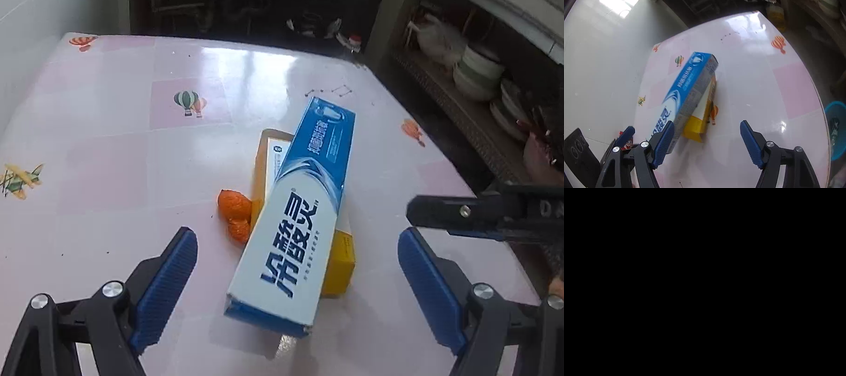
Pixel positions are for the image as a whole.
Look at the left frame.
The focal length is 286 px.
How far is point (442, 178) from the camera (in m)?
0.313
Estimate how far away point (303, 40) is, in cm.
106.7
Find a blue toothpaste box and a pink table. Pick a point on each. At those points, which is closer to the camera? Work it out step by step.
Blue toothpaste box: at (299, 211), depth ≈ 15.6 cm
Pink table: at (117, 133), depth ≈ 26.0 cm
Depths: 15.6 < 26.0
Closer to the camera: blue toothpaste box
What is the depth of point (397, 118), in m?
0.382
